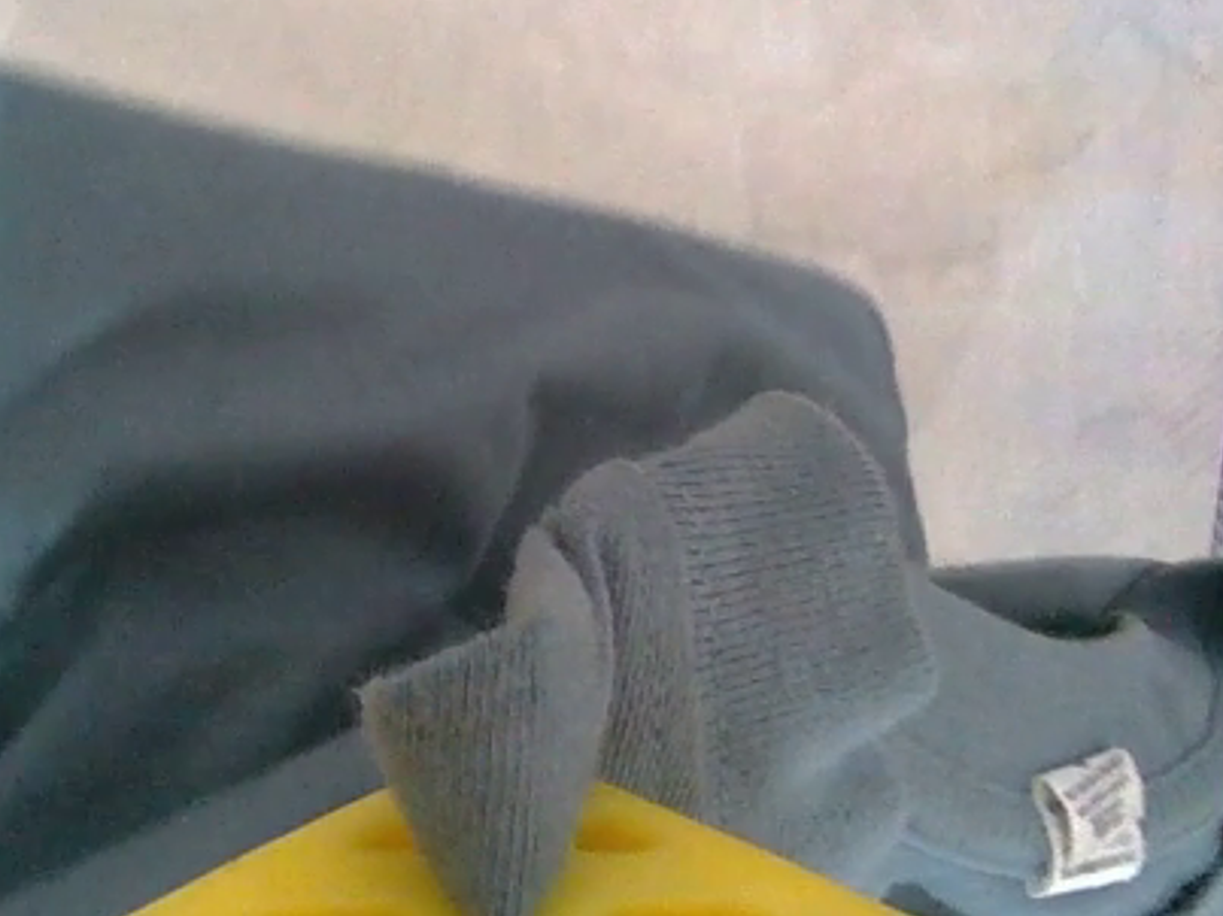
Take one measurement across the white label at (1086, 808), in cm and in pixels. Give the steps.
Physical span ≈ 2.3 cm
Edge pixels: (1086, 759), (1086, 887)
Span in the image = 887 - 759 = 128 px
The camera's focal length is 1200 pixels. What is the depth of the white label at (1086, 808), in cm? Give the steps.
Depth = focal length * physical span / span in the image = 1200 * 2.3 / 128 = 21.6 cm
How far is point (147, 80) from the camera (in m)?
0.206
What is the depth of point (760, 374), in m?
0.307
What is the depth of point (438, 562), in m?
0.237
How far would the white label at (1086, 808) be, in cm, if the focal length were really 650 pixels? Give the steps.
Depth = focal length * physical span / span in the image = 650 * 2.3 / 128 = 11.7 cm
